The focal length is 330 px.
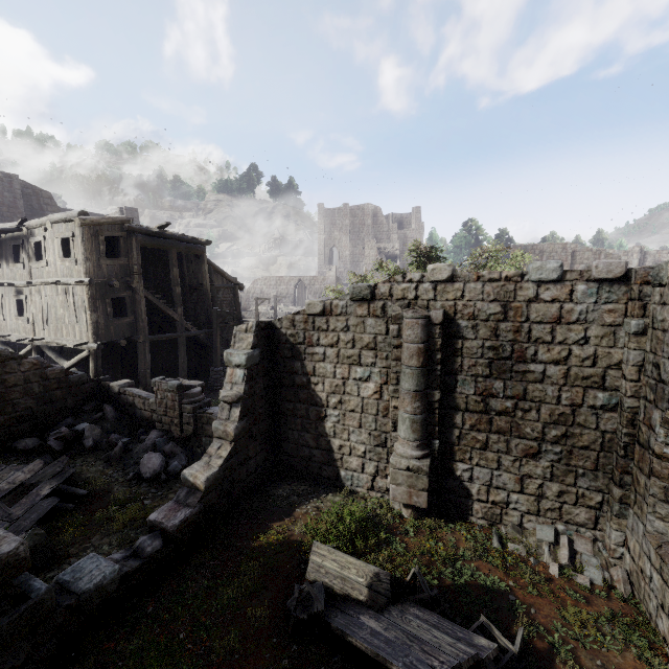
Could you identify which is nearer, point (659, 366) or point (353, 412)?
point (659, 366)

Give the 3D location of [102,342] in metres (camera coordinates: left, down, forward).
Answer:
(10.48, 0.35, 15.14)

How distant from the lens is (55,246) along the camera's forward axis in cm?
1545

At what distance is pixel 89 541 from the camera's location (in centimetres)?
819

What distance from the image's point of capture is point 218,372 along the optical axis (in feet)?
65.6

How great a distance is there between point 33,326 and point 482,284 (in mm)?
20537

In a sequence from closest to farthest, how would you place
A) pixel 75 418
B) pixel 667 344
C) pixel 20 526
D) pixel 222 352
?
pixel 667 344 < pixel 20 526 < pixel 75 418 < pixel 222 352

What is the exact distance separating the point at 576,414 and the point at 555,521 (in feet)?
8.91

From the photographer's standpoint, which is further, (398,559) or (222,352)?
(222,352)

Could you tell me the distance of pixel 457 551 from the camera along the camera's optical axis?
789 centimetres

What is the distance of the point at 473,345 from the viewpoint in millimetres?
8414

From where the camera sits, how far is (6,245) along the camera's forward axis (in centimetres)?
1734

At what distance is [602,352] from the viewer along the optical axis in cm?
735

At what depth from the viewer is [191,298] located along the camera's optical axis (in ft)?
73.9

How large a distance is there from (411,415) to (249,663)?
5.66 m

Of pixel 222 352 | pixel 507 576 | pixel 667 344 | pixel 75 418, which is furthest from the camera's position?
pixel 222 352

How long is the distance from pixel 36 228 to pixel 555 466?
22.7 m

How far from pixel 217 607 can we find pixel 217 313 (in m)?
15.3

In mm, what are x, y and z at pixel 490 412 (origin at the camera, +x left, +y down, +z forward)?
(-3946, 1966, 8445)

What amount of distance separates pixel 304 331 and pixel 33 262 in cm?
1528

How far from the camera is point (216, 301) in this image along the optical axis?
79.9 feet

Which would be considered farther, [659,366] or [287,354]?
[287,354]

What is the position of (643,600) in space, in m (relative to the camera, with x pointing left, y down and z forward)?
(-5.93, 5.10, 6.42)
